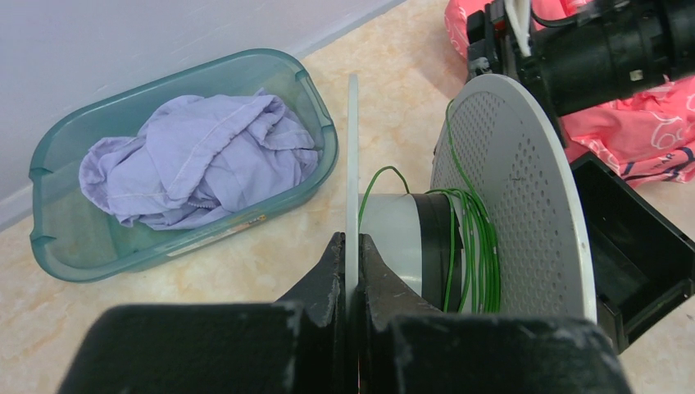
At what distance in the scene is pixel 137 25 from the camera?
449mm

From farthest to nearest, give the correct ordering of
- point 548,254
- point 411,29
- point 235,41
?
point 411,29
point 235,41
point 548,254

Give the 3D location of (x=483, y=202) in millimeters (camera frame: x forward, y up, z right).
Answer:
(162, -2, 60)

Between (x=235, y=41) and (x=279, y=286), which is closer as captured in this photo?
(x=279, y=286)

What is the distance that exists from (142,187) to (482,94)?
0.41 meters

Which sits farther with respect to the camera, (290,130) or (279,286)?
(290,130)

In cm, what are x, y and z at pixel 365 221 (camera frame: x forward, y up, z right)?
(16.0, -1.1, 0.5)

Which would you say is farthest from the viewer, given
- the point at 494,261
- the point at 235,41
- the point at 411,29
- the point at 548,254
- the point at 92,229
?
the point at 411,29

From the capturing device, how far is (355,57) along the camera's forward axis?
596 mm

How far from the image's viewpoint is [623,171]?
41.9 cm

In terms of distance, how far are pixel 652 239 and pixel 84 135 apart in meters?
0.71

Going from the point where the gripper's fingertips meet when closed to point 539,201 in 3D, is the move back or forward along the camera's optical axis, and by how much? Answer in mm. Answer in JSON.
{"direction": "back", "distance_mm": 33}

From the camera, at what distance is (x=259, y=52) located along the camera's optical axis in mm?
497

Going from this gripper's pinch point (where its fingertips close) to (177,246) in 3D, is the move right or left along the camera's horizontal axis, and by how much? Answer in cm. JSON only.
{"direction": "left", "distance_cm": 18.9}

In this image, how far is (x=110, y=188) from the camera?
441 millimetres

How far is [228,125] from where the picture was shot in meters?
0.44

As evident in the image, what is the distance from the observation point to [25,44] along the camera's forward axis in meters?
0.40

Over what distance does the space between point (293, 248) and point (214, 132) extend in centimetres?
17.4

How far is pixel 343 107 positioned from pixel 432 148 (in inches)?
5.97

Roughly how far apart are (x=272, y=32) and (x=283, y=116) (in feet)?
0.60

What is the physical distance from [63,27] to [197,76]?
0.15 meters

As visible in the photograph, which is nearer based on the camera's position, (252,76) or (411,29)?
(252,76)

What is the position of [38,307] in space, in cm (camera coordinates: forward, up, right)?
(44.3, -13.9, -39.8)

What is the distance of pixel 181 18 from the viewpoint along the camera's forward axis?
0.47 m

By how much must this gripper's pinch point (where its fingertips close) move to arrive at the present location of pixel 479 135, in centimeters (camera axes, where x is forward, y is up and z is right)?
(1.9, 4.9, 6.0)

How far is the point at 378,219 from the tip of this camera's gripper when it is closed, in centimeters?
1.9

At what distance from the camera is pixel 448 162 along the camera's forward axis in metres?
0.21
